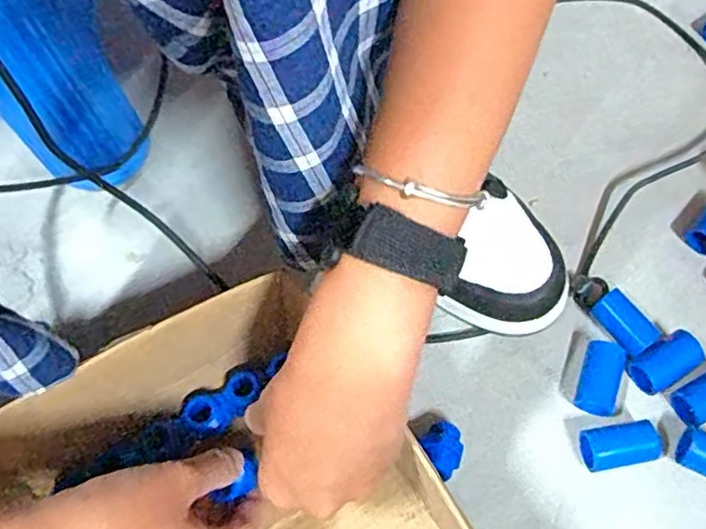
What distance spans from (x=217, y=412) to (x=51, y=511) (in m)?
0.131

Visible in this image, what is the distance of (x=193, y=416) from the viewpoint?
402mm

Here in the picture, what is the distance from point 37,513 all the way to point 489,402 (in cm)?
26.3

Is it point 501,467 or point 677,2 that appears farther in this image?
point 677,2

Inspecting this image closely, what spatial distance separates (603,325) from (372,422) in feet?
0.741

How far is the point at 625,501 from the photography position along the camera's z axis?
15.52 inches

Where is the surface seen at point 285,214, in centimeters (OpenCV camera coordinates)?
(-3.1, -2.3, 31.0)

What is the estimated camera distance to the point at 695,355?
0.404m

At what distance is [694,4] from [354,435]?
1.689 feet

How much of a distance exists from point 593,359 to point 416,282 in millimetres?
224

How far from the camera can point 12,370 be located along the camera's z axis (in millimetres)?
312

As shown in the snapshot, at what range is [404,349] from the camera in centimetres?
26.6

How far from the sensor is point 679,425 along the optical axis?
40.9cm

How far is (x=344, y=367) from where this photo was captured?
0.265 m

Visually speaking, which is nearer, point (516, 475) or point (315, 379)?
point (315, 379)

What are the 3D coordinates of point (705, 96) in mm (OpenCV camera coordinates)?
(297, -142, 519)

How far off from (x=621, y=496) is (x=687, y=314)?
0.140 meters

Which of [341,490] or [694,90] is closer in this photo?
[341,490]

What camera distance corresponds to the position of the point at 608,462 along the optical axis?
388 millimetres

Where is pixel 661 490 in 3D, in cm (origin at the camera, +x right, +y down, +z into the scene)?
(19.8, 14.5, 39.5)

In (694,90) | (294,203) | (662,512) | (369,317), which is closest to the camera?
(369,317)

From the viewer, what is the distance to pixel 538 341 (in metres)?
0.436

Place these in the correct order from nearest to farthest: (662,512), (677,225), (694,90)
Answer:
(662,512)
(677,225)
(694,90)
